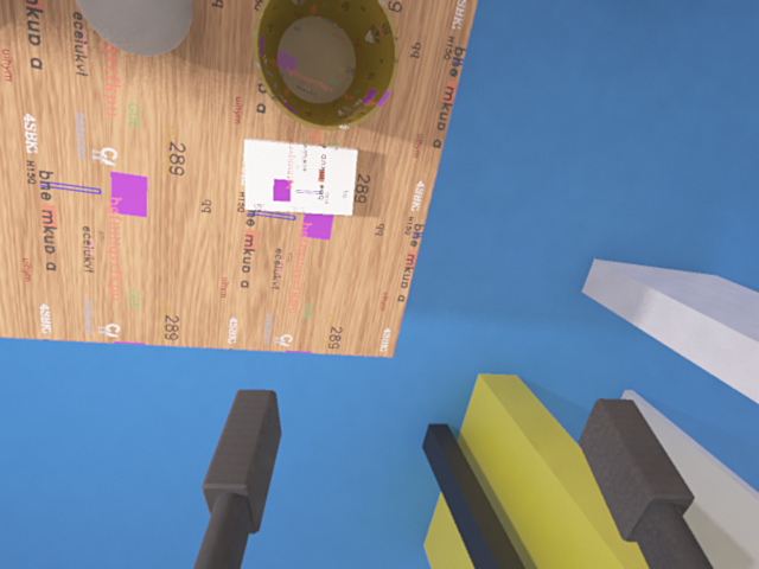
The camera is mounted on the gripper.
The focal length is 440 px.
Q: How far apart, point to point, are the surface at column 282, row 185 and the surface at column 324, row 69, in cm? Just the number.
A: 9.6
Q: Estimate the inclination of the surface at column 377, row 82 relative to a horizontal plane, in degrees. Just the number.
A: 83
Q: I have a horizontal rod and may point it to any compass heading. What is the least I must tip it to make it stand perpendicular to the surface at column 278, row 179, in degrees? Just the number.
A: 90
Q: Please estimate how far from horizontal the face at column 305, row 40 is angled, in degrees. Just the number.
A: 0
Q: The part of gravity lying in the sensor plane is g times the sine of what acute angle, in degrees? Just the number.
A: 27
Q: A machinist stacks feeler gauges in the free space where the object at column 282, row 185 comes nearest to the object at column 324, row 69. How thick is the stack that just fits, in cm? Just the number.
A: 2.2
